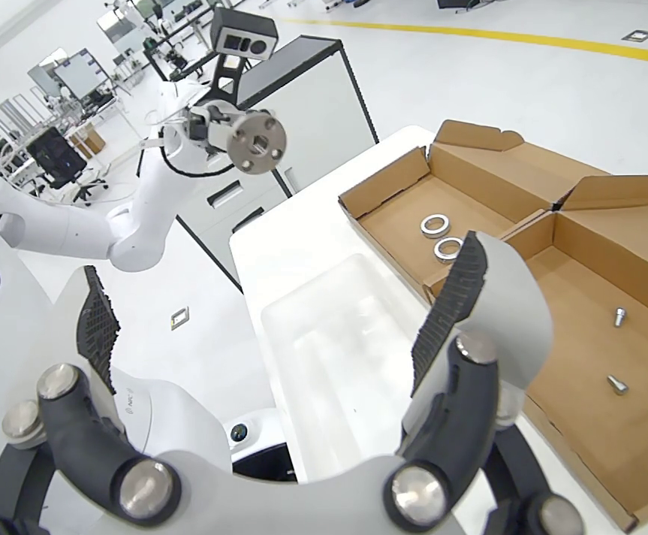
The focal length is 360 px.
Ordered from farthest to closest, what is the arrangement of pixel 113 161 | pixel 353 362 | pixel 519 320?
pixel 113 161 > pixel 353 362 > pixel 519 320

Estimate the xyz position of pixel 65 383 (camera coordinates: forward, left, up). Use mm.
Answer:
(76, 58, -26)

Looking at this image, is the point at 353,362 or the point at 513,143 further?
the point at 513,143

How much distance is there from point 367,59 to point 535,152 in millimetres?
3176

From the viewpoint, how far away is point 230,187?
1185mm

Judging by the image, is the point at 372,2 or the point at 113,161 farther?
the point at 372,2

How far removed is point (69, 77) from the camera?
4.451 m

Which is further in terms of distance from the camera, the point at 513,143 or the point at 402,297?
the point at 513,143

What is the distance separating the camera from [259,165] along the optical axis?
1.073 feet

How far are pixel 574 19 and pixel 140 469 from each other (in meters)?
3.373

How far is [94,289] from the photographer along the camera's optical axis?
0.333 ft

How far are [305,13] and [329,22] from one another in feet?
1.552

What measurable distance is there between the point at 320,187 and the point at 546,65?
210.5 centimetres

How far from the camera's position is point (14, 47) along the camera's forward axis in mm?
4637

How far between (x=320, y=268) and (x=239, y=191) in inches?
23.04

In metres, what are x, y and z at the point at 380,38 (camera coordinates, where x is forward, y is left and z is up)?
(3.723, -0.585, 2.434)

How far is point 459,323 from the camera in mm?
86

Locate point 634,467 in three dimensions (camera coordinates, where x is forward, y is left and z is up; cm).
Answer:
(37.2, -31.0, -20.0)

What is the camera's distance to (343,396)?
21.75 inches

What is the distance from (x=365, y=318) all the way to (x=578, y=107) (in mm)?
1941

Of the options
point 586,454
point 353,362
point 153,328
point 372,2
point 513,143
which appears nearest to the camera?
point 586,454

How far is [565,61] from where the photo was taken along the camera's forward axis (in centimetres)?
211.6

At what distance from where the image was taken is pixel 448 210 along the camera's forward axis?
2.346ft
